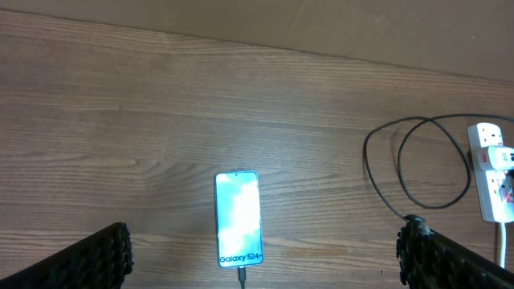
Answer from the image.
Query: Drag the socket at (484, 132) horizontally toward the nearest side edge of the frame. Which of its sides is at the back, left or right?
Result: left
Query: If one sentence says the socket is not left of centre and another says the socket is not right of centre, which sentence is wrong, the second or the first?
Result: the second
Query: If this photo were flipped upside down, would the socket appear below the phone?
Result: yes
